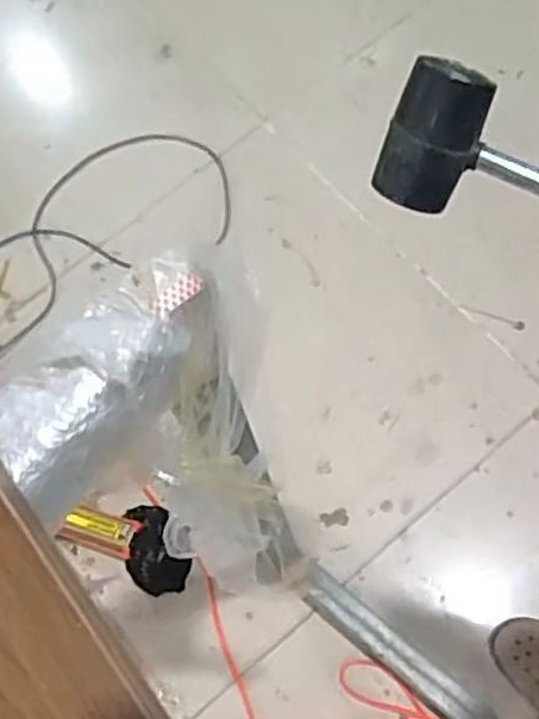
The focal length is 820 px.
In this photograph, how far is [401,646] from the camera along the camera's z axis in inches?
47.36

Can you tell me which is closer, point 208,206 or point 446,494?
point 446,494

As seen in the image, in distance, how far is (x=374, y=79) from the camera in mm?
1706

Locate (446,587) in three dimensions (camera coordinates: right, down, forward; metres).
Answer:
(0.287, 0.369, 1.296)

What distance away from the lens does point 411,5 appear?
1748 millimetres

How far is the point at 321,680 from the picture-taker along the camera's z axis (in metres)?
1.258

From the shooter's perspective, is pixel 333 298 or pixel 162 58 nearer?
pixel 333 298

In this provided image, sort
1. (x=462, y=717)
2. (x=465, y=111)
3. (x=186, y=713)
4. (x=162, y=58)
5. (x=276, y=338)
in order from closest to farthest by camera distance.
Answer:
1. (x=465, y=111)
2. (x=462, y=717)
3. (x=186, y=713)
4. (x=276, y=338)
5. (x=162, y=58)

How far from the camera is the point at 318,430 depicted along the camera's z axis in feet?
4.712

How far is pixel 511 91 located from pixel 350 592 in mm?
1063

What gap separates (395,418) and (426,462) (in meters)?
0.099

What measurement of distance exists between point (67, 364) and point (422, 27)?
4.898 ft

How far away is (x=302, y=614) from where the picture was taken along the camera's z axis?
1.293m

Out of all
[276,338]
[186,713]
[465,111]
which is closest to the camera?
[465,111]

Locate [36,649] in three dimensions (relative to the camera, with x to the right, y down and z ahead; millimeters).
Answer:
(-111, 138, 389)

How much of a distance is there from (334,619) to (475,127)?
0.984m

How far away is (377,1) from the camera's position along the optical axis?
5.698 ft

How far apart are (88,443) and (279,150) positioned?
1.240 m

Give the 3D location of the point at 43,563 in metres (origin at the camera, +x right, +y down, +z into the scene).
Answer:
(-0.112, 0.101, 0.408)

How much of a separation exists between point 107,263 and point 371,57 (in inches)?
27.23

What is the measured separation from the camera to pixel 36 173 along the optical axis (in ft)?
5.630

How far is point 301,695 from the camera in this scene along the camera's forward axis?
125.6cm

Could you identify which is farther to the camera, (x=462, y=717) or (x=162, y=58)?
(x=162, y=58)
